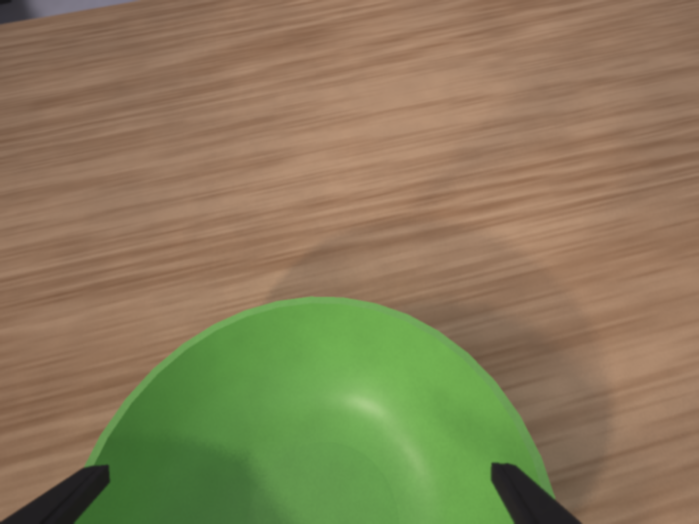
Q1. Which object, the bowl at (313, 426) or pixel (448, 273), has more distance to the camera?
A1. Pixel (448, 273)

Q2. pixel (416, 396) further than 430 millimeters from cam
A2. No

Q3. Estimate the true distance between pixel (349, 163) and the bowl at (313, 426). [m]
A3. 0.169 meters

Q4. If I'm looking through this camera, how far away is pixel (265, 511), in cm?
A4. 17.5 centimeters

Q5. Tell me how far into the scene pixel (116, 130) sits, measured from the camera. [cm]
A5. 32.1 centimeters

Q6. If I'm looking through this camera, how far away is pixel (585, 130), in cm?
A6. 29.3 centimeters

